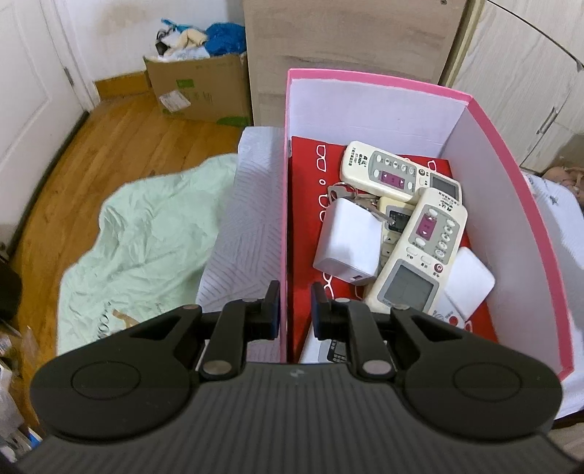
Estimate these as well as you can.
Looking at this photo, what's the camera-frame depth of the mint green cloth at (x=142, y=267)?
Roughly 55.6 cm.
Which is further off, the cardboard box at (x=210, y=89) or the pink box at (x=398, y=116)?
The cardboard box.
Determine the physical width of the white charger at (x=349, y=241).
Roughly 5.0 cm.
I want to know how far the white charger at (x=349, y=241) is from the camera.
Roughly 20.6 cm.
